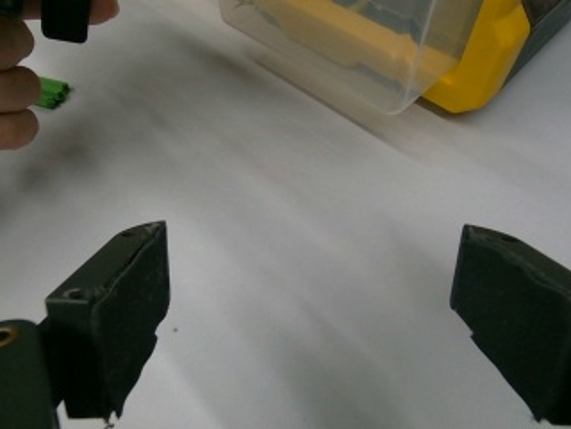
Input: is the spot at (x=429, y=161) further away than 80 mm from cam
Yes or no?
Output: Yes.
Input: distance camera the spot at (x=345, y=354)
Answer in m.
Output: 0.142 m.
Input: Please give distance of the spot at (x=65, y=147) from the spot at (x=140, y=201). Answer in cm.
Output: 6.3 cm.
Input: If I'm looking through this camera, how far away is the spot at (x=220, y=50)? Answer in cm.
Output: 23.9 cm.
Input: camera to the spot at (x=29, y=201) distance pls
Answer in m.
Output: 0.188 m.
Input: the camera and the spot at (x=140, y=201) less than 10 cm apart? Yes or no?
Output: No.
